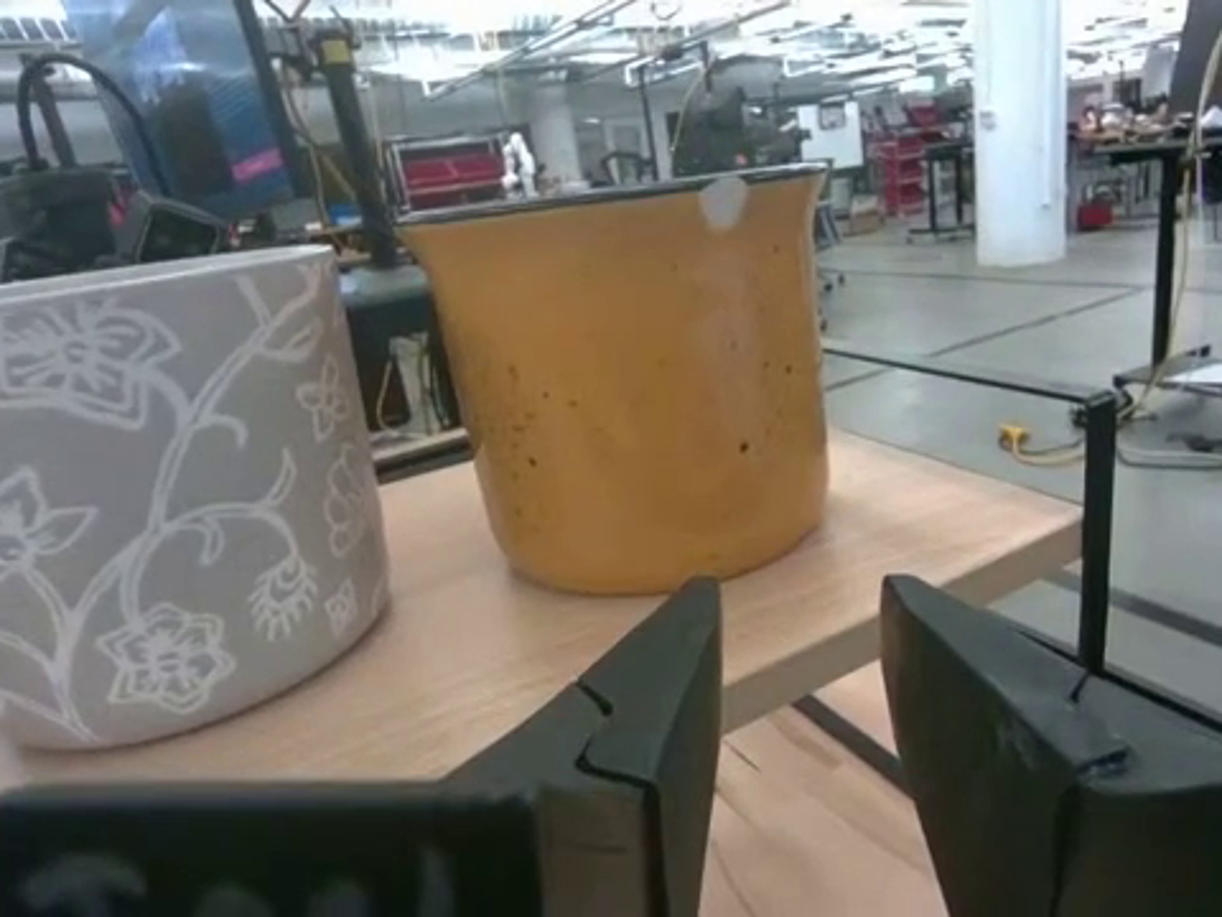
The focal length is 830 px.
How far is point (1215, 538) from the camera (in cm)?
216.1
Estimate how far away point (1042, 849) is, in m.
0.063
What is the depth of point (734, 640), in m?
0.186
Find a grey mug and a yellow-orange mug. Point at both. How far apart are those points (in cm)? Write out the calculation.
Grey mug: at (136, 497), depth ≈ 15.2 cm
Yellow-orange mug: at (642, 383), depth ≈ 18.8 cm
Offset across the image ≈ 9.4 cm
Depth offset = 18.8 - 15.2 = 3.6 cm
Distance = √(offset across the image² + depth offset²) = √(9.4² + 3.6²) = 10.1 cm
